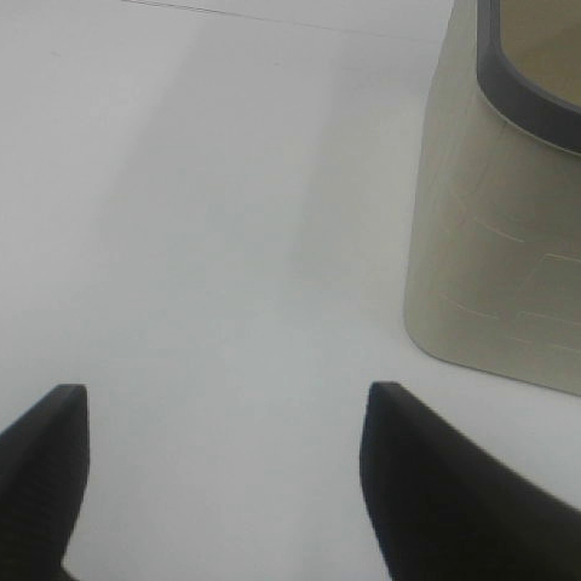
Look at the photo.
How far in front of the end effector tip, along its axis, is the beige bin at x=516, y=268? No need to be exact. 19 centimetres
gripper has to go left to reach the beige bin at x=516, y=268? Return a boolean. False
